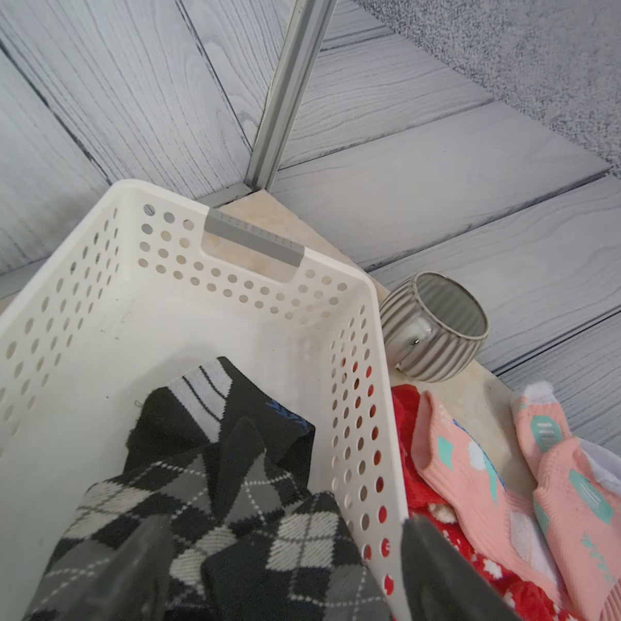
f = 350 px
How far does the arm still need to advance before the fingertips are even with the pale striped cuff at 208,382? Round it. Don't use digits.
=> thirteen centimetres
What's the image-vertical offset of the white perforated plastic basket at 111,226 from the gripper's line in the wrist camera? Round it. Don't use digits.
=> up by four centimetres
How far would my fingertips travel in a straight line to get to the black-and-grey argyle sock at 225,499? Round it. Don't use digits.
=> nine centimetres
